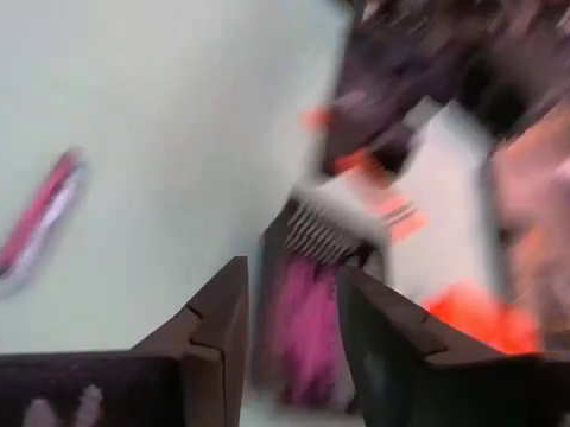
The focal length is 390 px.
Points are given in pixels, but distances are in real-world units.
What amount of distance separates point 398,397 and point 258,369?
198 millimetres

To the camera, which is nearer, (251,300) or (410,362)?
(410,362)

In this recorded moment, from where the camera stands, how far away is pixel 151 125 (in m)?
0.292

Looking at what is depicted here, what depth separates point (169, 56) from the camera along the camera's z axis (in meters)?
0.330

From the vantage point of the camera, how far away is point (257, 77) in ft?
1.294

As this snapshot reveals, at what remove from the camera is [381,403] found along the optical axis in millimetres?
79

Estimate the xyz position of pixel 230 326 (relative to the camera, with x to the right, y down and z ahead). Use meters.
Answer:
(-0.010, 0.021, 0.071)

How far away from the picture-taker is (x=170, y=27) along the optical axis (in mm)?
343

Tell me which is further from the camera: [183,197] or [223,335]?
[183,197]

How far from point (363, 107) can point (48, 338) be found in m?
0.210

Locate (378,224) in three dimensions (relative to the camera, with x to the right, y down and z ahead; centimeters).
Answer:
(10.2, 1.2, 42.8)

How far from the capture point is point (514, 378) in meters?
0.044

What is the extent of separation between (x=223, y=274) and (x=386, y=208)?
38.2 cm

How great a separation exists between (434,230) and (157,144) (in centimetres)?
36.6

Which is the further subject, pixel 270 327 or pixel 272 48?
pixel 272 48

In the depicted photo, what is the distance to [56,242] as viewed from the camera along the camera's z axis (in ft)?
0.718

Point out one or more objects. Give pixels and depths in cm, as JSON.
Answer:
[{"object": "purple crayon", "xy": [38, 218], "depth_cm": 21.3}]

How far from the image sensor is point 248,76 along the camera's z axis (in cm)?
38.7
